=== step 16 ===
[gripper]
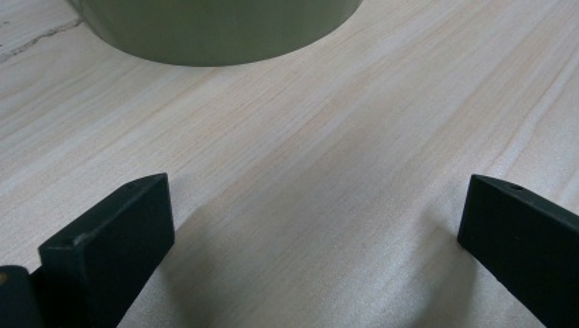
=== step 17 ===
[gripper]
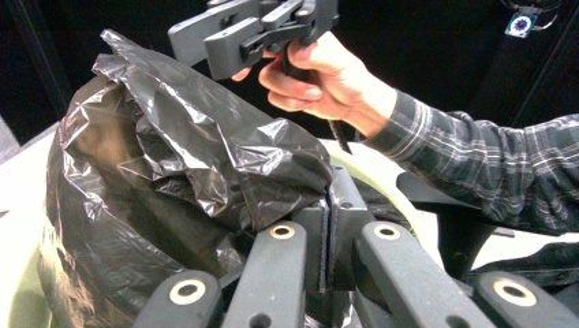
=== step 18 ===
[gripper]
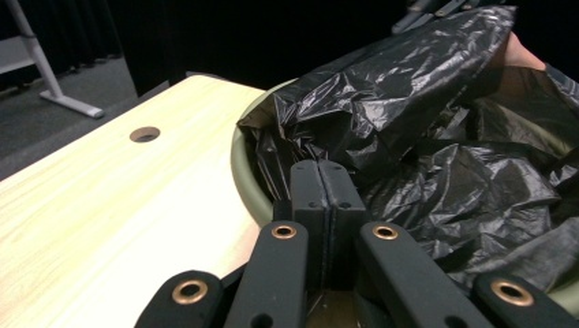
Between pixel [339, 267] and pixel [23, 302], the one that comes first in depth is pixel [339, 267].
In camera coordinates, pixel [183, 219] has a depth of 0.376 metres.
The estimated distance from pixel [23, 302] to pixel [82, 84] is 2.208 metres.
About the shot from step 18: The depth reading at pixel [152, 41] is 1.517 metres.
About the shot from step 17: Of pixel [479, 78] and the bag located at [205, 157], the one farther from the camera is pixel [479, 78].
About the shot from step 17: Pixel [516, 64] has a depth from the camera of 1.085 metres.
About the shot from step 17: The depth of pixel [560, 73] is 1.007 metres.
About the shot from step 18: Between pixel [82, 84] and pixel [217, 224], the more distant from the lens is pixel [82, 84].
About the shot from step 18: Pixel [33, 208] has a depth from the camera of 0.375 metres.
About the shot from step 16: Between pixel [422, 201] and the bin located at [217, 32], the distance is 0.099 metres.
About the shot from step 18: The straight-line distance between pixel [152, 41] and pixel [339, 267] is 1.731 metres.
